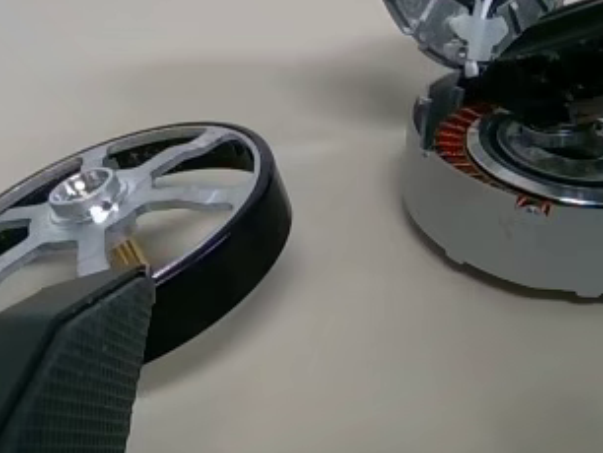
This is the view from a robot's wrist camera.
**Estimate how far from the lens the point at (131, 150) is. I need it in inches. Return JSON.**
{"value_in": 8.5}

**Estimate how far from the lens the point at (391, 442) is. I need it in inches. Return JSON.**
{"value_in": 6.2}

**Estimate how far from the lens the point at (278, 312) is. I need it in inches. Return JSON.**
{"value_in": 7.6}

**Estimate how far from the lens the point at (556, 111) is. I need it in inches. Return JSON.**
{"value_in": 8.3}

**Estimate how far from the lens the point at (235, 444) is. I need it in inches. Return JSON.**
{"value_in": 6.3}

